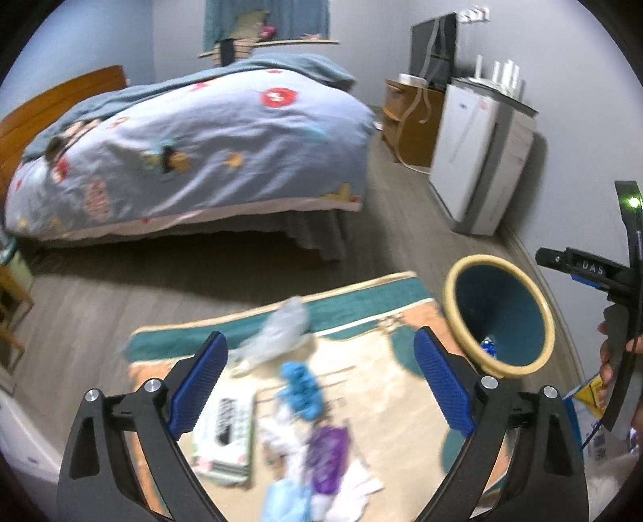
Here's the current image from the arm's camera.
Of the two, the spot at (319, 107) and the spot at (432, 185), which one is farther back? The spot at (432, 185) is further away.
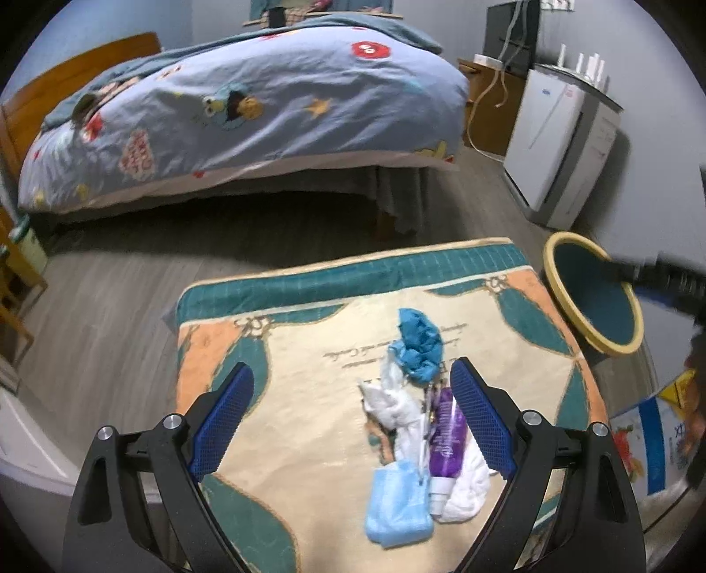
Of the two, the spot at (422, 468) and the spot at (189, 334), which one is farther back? The spot at (189, 334) is further away.
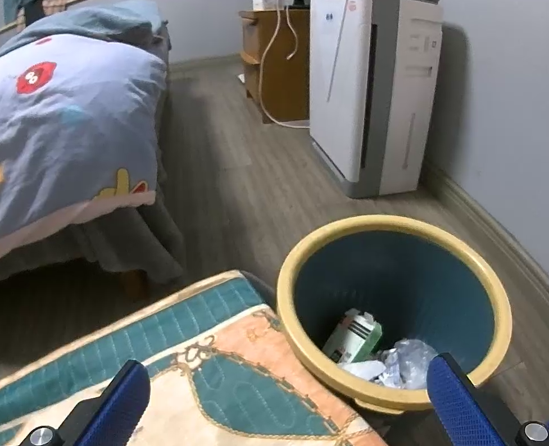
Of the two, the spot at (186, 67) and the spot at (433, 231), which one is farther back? The spot at (186, 67) is further away.
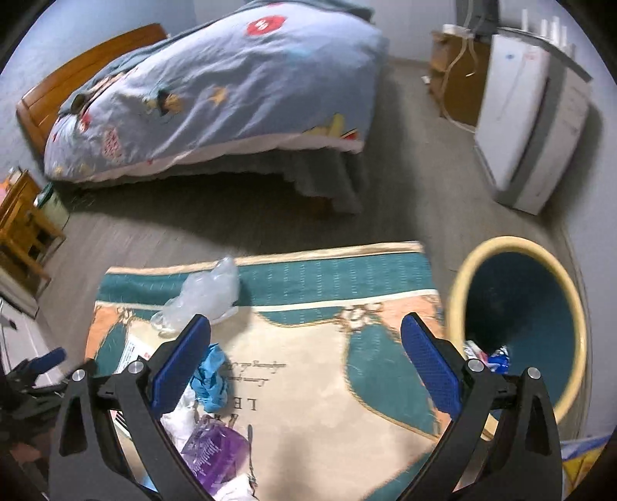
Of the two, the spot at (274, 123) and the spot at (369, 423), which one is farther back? The spot at (274, 123) is further away.
